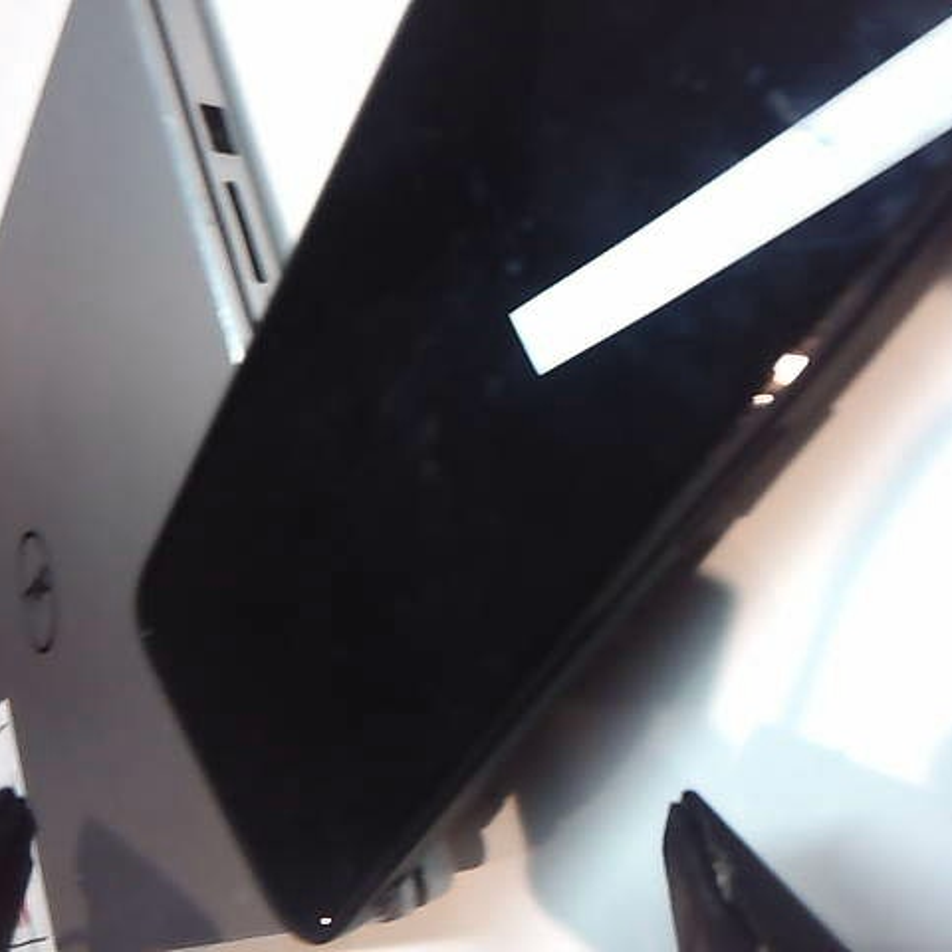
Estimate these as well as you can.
<question>If the end effector travels 0.01 metres straight along where it's pointed, does it stop short of the phone near (586, 397)?</question>
<answer>yep</answer>
<question>You're looking through the wrist camera. How would you move to aim straight at the phone near (586, 397) in metres?</question>
<answer>right 0.025, up 0.036</answer>
